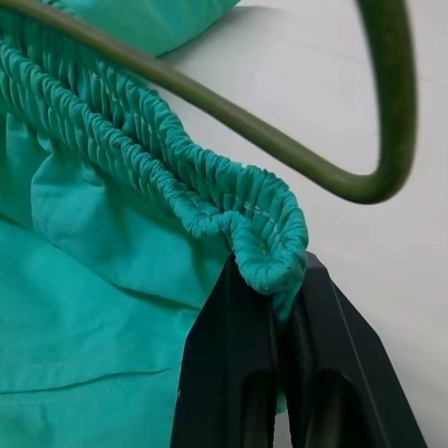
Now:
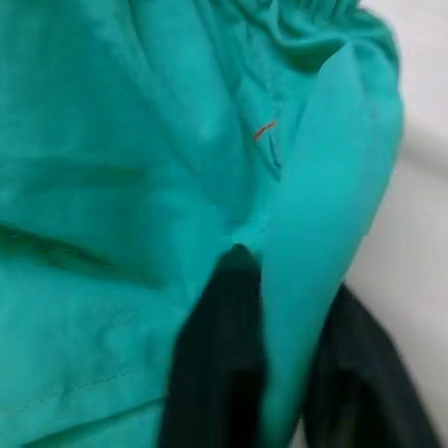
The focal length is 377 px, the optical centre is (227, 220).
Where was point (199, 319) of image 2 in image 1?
on the gripper
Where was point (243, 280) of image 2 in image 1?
on the gripper
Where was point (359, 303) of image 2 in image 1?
on the gripper
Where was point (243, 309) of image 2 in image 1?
on the gripper
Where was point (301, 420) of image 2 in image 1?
on the gripper
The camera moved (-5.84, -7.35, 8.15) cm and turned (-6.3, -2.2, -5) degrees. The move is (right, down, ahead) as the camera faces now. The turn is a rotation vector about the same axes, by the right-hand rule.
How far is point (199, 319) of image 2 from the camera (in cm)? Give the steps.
Match in image 1: it moves with the camera, so can't triangulate
Depth ≈ 6.3 cm
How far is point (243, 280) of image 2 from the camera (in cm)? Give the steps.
Match in image 1: it moves with the camera, so can't triangulate
Depth ≈ 6.7 cm
